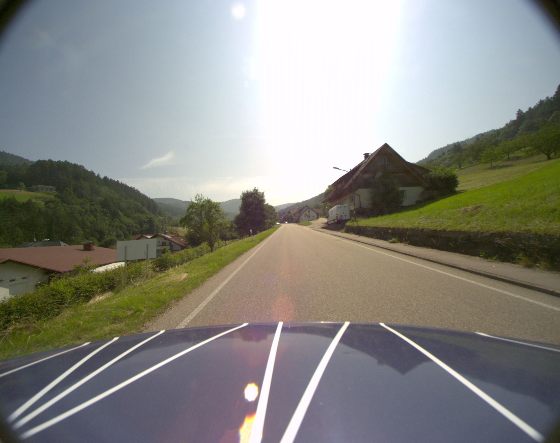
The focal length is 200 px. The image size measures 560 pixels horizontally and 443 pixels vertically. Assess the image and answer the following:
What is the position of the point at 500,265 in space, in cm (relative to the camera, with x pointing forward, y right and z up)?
(595, 663, -125)

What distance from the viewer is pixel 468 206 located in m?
9.27

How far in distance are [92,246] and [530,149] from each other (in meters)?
104

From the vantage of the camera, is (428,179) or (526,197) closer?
(526,197)

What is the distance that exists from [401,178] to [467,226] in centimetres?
2737

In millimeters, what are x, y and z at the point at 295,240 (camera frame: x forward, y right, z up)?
(17868, 1305, -1525)

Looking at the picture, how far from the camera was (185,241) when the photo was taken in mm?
55725

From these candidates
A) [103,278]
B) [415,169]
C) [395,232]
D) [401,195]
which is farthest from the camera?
[415,169]

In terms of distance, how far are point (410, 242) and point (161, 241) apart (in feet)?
185

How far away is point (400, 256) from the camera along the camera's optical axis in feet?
28.4

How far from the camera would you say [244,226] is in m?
42.8

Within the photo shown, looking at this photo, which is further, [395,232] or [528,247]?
[395,232]

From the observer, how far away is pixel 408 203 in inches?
1221

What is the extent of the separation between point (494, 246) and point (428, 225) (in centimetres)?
343

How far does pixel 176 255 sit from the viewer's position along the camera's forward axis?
26.9 meters

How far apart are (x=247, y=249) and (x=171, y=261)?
55.1 feet

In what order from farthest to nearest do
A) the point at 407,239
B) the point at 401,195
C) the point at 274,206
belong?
the point at 274,206 > the point at 401,195 > the point at 407,239

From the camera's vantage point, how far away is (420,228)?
9.91 metres

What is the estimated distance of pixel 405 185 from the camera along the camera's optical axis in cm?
3105

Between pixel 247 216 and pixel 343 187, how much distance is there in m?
21.4

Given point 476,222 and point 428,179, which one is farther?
point 428,179

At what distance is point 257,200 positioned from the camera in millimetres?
44371

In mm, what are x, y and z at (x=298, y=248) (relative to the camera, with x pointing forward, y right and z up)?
(12479, 1116, -1582)
